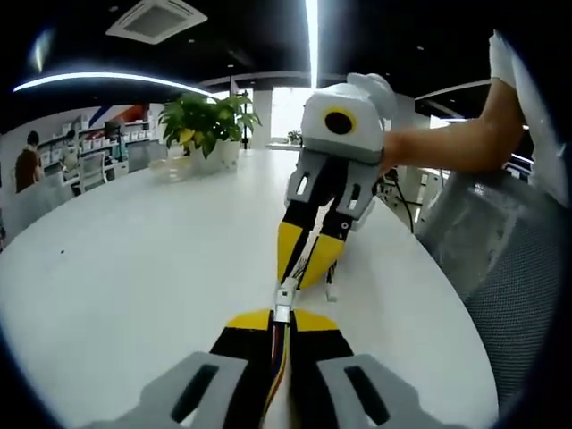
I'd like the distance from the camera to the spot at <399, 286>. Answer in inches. 6.5 in
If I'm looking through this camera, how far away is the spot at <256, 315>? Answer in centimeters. 9.6 cm
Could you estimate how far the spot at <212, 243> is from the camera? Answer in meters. 0.229 m
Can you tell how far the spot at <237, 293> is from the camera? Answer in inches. 6.2 in
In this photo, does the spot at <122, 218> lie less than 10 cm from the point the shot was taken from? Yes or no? no
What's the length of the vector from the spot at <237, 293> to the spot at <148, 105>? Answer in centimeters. 658.1 cm
